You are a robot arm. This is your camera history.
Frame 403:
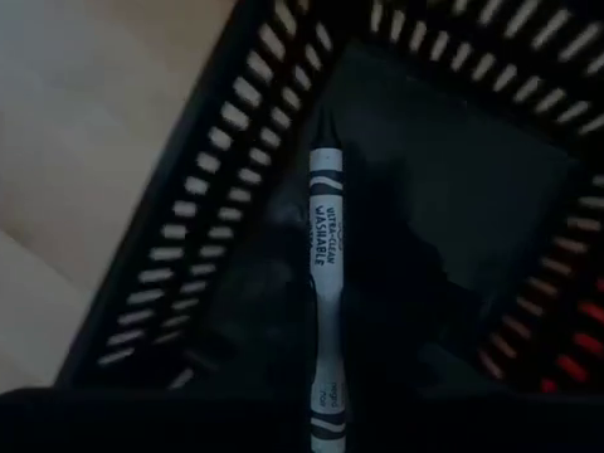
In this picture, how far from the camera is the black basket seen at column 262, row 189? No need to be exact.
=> 14 centimeters.
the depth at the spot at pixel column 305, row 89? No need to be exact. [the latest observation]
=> 13 centimeters.
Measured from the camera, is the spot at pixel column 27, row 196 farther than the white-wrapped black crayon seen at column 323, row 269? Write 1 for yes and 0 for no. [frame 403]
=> 1
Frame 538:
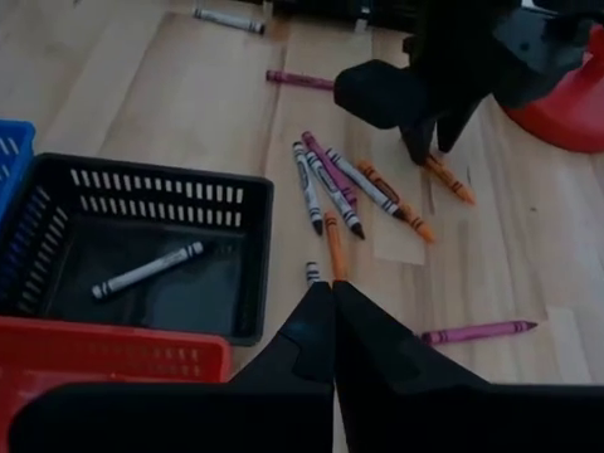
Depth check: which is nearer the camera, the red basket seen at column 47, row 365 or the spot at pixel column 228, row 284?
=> The red basket seen at column 47, row 365.
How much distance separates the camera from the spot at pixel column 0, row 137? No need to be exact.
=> 26 centimeters.
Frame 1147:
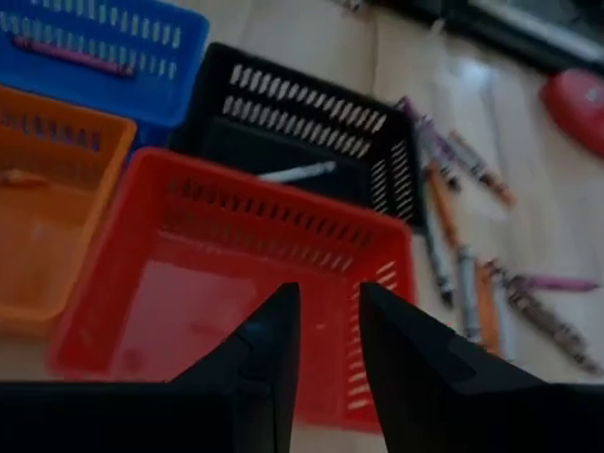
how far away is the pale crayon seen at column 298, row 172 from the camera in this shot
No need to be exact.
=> 29 centimeters.
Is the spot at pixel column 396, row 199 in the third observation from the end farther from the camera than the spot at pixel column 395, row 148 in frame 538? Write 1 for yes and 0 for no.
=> 0
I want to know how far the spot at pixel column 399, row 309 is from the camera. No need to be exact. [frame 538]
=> 30 centimeters.
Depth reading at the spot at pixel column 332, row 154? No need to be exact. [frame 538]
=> 36 centimeters.
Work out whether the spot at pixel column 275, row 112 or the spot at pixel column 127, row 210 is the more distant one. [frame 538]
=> The spot at pixel column 275, row 112.
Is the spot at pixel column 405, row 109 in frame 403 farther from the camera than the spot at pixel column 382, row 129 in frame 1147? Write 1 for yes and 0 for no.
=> 0
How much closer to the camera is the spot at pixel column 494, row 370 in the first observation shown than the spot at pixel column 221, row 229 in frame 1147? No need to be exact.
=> 12 centimeters.
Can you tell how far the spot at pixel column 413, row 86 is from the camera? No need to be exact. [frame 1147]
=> 43 centimeters.
